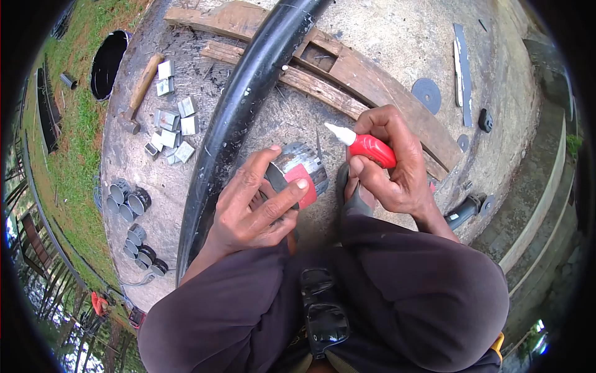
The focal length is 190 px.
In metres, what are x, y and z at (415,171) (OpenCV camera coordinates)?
(0.111, -0.016, 0.155)

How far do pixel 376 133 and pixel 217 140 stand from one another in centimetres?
22.6

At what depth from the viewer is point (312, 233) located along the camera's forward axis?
517 millimetres

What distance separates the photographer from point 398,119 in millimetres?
143

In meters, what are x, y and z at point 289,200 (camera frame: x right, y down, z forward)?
(-0.008, 0.011, 0.184)

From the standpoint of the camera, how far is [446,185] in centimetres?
45.8

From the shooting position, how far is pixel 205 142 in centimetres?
27.9

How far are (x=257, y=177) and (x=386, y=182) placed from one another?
0.128 metres

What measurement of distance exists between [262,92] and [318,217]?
341mm

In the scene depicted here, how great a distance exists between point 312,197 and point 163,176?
423 mm

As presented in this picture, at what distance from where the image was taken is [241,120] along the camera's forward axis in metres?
0.261

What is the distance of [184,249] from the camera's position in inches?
15.30

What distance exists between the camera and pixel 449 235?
0.730 feet

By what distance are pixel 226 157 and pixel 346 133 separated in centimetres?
20.0

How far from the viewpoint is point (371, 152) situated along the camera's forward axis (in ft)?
0.542

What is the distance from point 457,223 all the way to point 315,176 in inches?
22.83

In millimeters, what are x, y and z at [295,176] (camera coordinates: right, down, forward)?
(-2, -13, 199)

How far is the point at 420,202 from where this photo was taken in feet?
0.585
